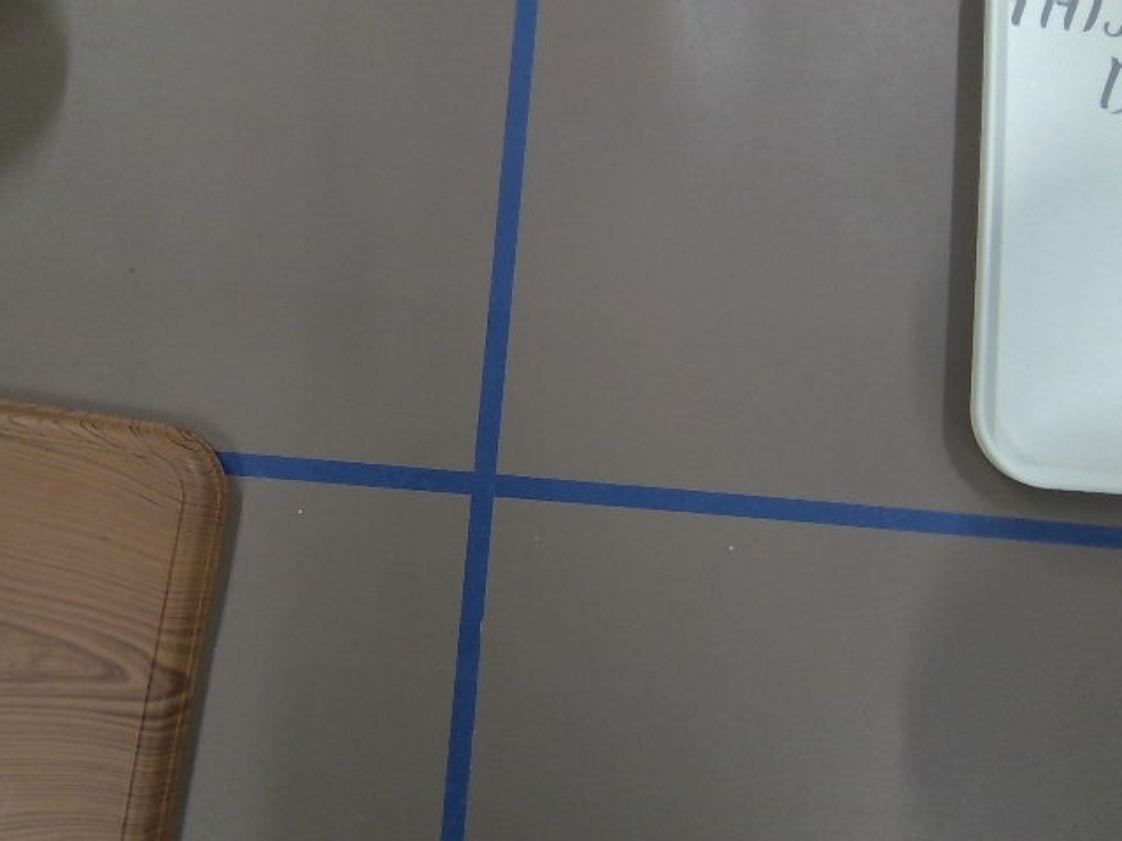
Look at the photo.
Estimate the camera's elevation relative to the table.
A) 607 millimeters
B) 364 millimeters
B) 364 millimeters
